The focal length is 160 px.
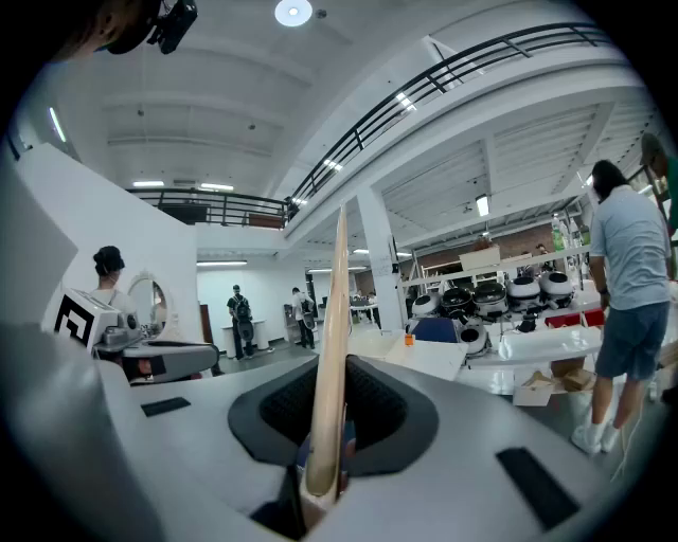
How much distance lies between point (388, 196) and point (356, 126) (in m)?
1.253

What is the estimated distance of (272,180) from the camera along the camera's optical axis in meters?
4.294

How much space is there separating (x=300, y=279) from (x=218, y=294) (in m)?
2.332

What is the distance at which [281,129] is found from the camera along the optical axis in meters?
3.360

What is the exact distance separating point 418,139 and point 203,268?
4719 mm

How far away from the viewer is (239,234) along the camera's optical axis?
2951 mm

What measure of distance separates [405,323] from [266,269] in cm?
388.7

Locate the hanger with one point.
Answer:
(334, 350)

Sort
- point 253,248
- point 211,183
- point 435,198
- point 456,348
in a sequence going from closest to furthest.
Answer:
point 456,348, point 435,198, point 253,248, point 211,183

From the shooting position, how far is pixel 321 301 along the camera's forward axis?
655.5 centimetres

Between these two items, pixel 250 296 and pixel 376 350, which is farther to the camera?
pixel 250 296

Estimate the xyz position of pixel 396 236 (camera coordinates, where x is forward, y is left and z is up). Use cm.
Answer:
(411.8, -158.4, 103.4)

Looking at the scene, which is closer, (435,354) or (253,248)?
(435,354)

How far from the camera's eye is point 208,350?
0.139m

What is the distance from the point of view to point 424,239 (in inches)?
57.63

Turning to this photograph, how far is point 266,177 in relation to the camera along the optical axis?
467.1cm

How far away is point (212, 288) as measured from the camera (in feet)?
10.911

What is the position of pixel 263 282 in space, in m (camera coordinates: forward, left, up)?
(4.178, 2.071, -0.204)
